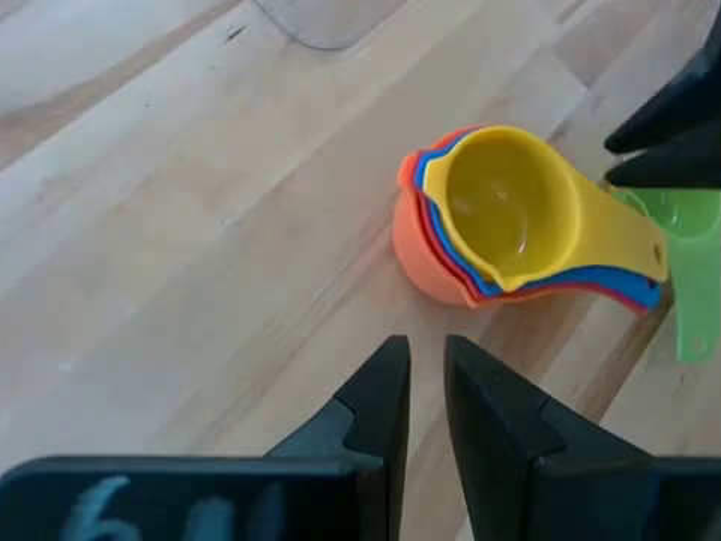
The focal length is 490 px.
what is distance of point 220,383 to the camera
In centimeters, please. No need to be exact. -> About 23 cm.
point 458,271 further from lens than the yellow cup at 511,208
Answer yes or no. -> No.
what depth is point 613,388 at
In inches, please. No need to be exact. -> About 11 in.
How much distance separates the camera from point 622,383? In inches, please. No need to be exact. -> About 11 in.
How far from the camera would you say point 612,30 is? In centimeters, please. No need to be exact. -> About 34 cm.
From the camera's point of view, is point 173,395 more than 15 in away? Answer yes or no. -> No.
